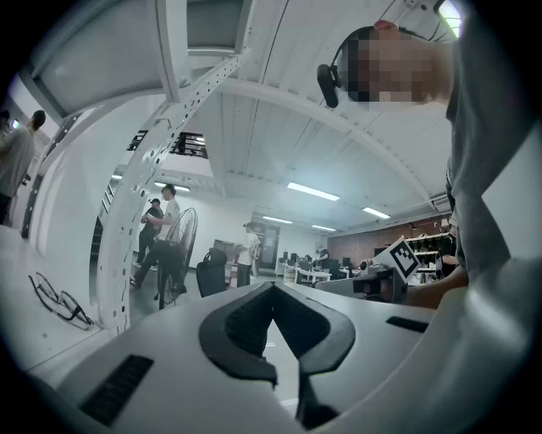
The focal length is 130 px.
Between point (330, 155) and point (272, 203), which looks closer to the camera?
point (330, 155)

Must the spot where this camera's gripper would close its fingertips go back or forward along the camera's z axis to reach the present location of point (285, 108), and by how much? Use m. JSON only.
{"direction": "forward", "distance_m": 1.225}

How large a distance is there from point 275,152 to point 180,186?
9.600 ft

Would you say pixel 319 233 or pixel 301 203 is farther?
pixel 319 233

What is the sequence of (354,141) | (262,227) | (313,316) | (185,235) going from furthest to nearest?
(262,227), (354,141), (185,235), (313,316)

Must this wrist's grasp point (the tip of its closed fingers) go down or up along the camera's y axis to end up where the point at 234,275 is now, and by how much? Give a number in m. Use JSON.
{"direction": "down", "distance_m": 1.574}

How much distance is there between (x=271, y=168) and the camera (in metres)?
2.624

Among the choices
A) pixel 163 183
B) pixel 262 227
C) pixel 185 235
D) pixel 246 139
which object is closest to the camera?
pixel 185 235

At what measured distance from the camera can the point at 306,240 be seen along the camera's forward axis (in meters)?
5.148

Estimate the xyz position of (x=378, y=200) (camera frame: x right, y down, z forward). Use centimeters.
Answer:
(312.4, -49.4, 305.6)

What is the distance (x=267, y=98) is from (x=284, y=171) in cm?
165.1

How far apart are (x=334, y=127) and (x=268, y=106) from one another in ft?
2.891

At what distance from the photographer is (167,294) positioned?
77.3 cm

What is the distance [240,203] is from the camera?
4.057 m

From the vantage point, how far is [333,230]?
16.834 ft

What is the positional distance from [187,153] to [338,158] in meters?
3.789

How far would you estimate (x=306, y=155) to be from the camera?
6.954 ft

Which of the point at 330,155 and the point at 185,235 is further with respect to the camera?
the point at 330,155

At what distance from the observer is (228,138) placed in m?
1.930

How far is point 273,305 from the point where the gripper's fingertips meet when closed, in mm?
27

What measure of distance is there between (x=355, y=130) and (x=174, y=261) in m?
2.403

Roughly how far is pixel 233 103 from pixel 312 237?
506.6 centimetres

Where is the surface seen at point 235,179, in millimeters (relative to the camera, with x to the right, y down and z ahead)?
(-866, -926, 2961)

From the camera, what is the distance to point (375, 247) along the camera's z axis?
12.900 feet

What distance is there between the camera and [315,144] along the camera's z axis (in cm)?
184.8

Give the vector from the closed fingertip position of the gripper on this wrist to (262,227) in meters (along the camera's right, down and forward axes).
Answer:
(-0.311, 0.344, 4.810)

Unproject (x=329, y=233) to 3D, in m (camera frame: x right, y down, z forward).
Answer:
(2.627, 0.729, 5.434)
